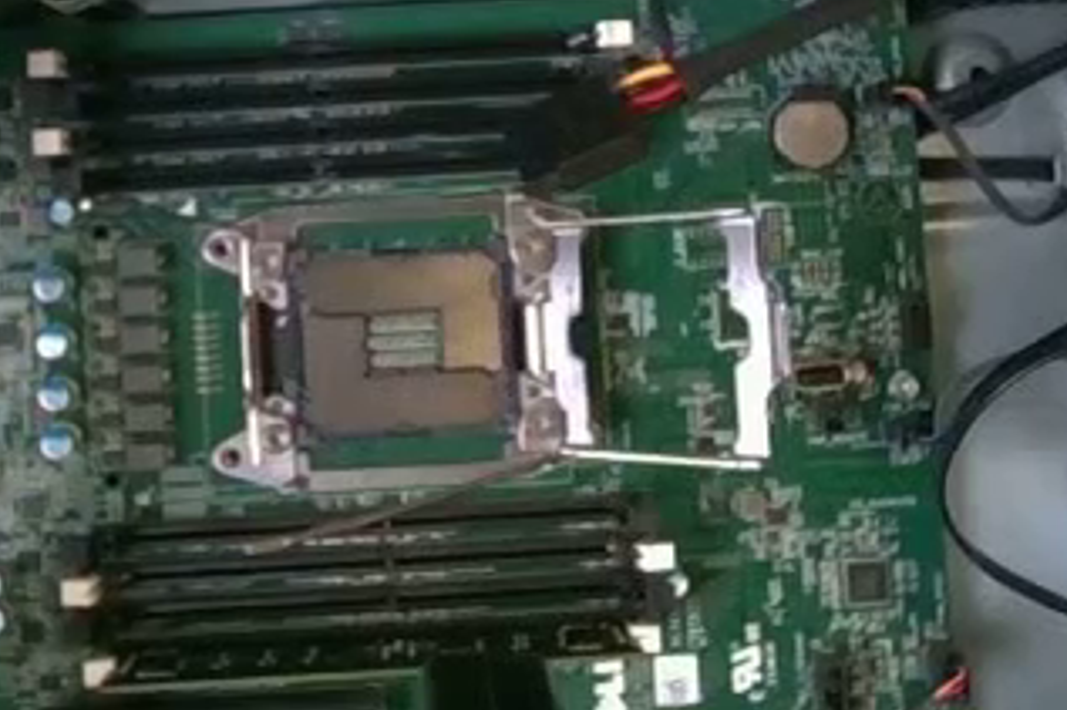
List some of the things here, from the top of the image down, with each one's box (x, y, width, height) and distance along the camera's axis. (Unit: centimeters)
- metal CPU socket: [202, 199, 387, 292], 35.3 cm
- black memory slot: [101, 555, 522, 64], 35.1 cm
- black memory slot: [108, 609, 528, 81], 33.6 cm

